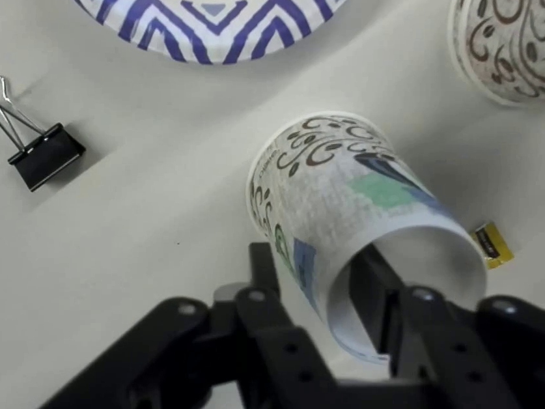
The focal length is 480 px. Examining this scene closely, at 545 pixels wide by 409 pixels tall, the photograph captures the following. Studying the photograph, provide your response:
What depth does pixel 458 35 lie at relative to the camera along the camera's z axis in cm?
25.1

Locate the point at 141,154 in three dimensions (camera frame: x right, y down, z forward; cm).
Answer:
(-7.0, -2.7, 25.1)

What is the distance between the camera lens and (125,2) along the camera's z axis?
195 millimetres

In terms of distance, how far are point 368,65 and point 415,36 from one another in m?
0.027

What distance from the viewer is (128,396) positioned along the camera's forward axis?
0.088m

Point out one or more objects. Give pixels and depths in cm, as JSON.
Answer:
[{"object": "black binder clip", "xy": [47, 155], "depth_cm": 23.2}, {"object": "patterned plate", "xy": [212, 36], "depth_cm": 20.5}]

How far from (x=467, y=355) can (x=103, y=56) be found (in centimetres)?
20.6

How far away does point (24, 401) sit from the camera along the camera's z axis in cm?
30.0

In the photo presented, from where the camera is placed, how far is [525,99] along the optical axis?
24.5cm

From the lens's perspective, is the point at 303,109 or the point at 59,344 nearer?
the point at 303,109

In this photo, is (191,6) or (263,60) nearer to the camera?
(191,6)

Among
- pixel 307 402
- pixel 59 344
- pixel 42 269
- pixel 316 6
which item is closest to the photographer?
pixel 307 402

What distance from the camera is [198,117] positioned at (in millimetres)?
249

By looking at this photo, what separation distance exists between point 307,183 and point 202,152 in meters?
0.073

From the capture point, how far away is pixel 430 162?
0.285m

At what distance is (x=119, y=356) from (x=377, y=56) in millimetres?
209

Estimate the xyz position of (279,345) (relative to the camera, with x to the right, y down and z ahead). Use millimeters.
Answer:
(1, 29, 98)

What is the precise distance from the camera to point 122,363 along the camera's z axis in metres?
0.096
